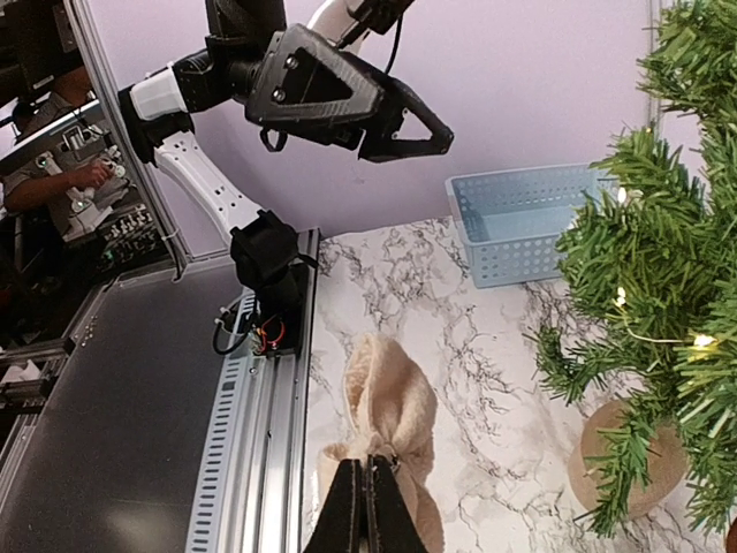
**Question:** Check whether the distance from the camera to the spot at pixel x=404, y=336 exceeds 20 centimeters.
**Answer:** Yes

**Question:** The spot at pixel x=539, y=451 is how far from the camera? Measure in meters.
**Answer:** 0.338

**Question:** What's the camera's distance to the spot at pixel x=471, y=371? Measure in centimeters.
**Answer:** 43.8

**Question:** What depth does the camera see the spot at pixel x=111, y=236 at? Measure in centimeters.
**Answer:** 100.5

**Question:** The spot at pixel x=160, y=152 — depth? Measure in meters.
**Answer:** 0.505

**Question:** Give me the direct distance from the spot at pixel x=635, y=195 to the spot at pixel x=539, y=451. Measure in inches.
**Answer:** 11.3

